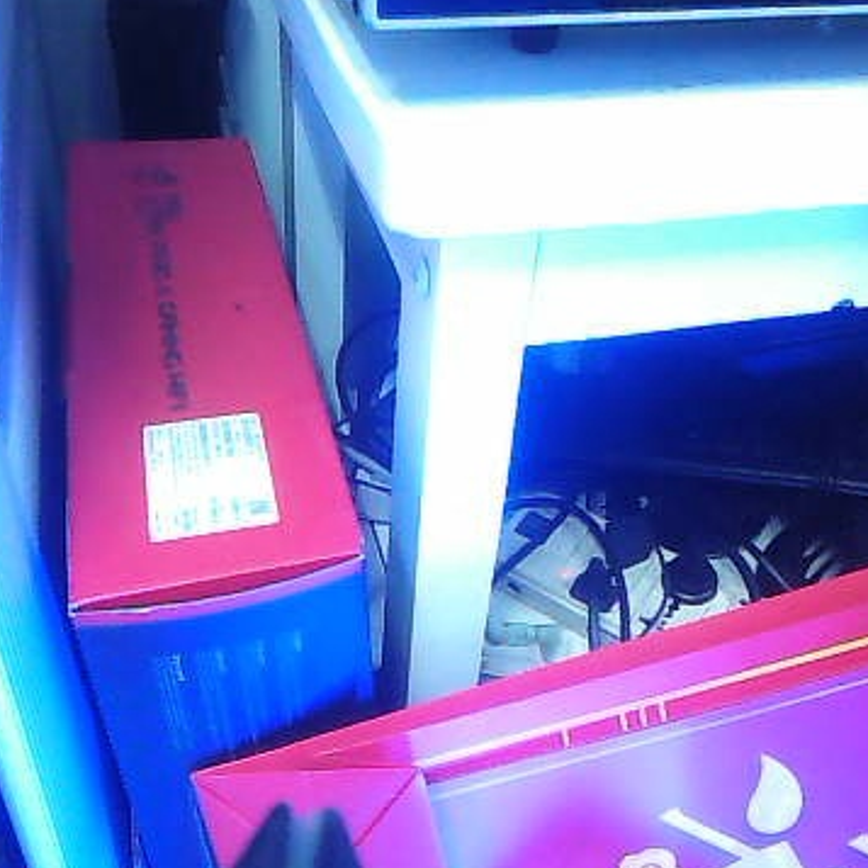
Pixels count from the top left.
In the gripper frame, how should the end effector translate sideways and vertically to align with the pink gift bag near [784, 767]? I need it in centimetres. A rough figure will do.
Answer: 17 centimetres to the right, 29 centimetres down.
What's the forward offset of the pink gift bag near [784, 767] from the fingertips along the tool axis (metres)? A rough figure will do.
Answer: Approx. 0.27 metres.
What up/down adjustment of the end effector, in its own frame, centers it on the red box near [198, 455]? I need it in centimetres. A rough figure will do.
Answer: 17 centimetres down.
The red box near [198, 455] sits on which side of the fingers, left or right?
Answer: Left.
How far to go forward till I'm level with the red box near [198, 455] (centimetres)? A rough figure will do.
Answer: Approx. 32 centimetres.
